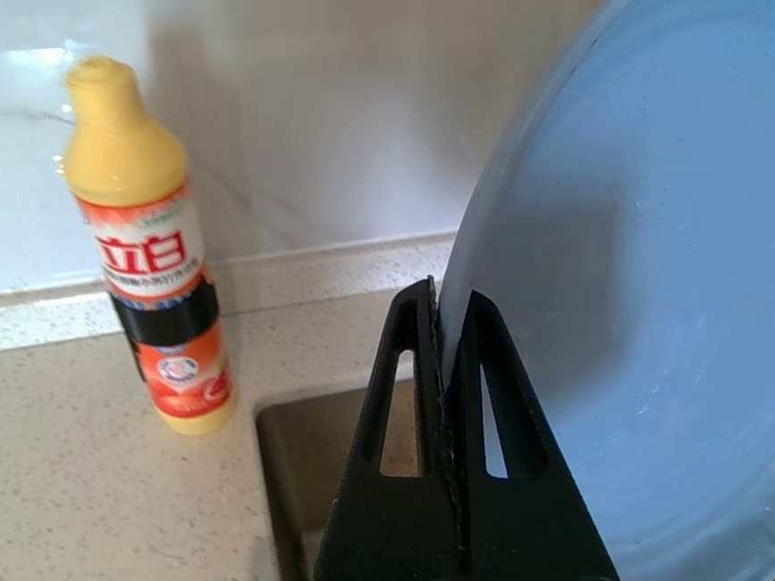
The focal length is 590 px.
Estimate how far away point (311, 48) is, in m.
0.387
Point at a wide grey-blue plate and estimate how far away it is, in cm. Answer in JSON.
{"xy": [698, 293], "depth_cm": 18.4}
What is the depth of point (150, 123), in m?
0.294
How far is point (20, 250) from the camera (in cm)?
41.4
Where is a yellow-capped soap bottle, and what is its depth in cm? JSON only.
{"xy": [151, 249], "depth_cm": 31.7}
